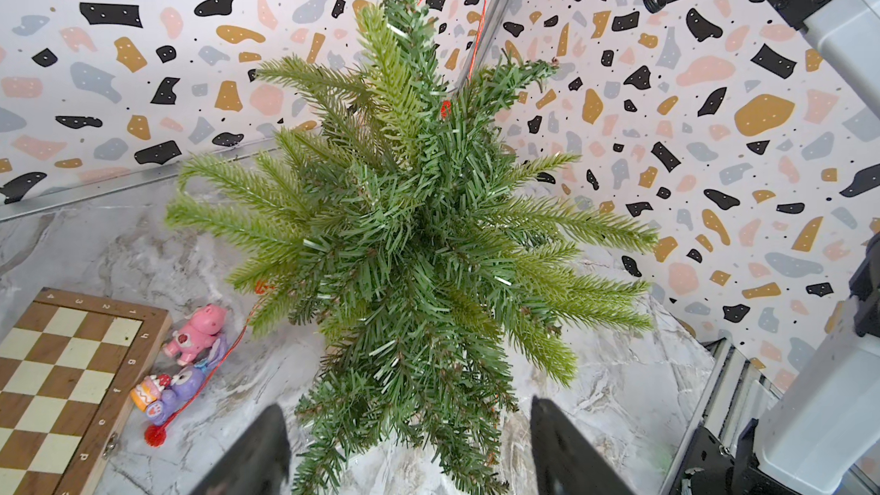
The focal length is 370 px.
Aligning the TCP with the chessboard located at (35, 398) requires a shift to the left.
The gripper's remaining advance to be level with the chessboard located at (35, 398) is sixteen centimetres.
